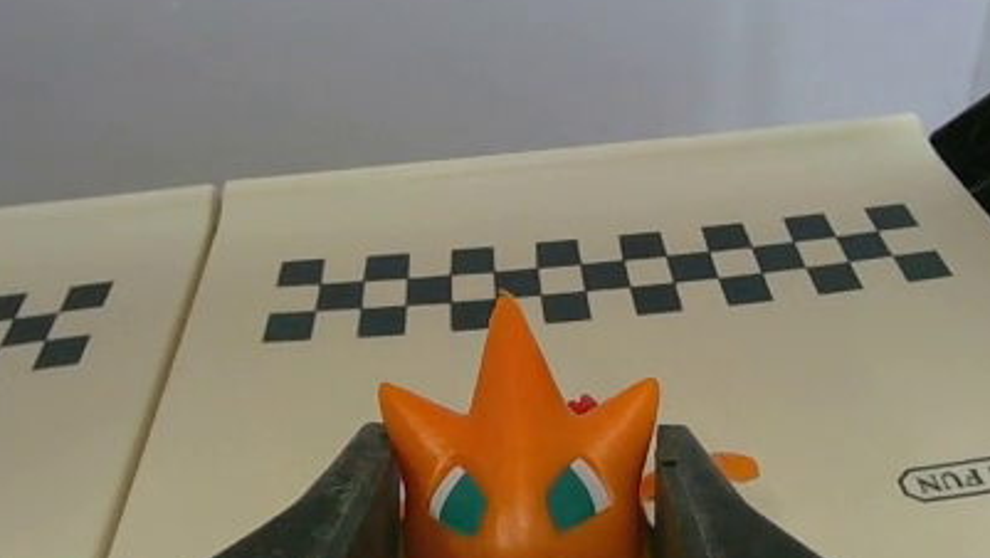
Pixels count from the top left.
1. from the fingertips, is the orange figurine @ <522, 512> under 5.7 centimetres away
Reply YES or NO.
YES
